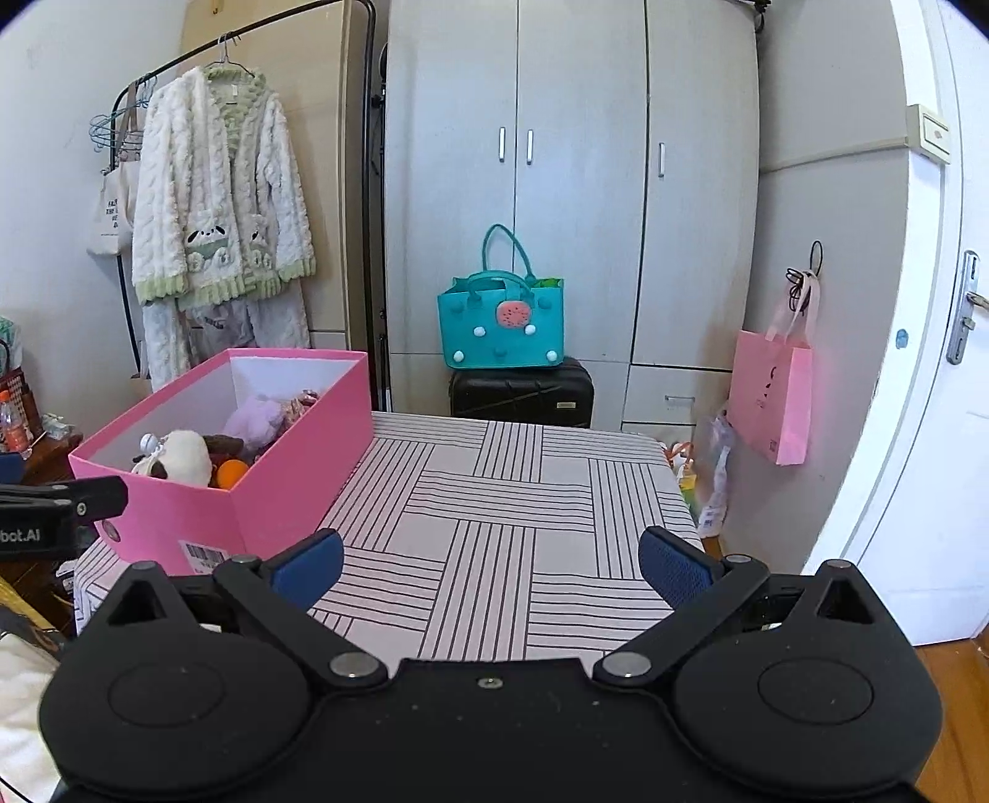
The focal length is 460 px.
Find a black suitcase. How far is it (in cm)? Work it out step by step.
Pixel: (557, 394)
Edges: (450, 382), (593, 394)
Size in the image = √((593 − 450)² + (394 − 382)²) = 144 px
True size ≈ 33.6 cm
Distance = focal length × true size / size in the image = 460 × 33.6 / 144 = 107.3 cm
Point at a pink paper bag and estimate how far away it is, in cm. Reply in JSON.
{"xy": [774, 364], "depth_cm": 87.5}
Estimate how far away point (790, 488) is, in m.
0.858
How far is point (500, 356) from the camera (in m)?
1.069
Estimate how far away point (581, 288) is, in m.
1.152
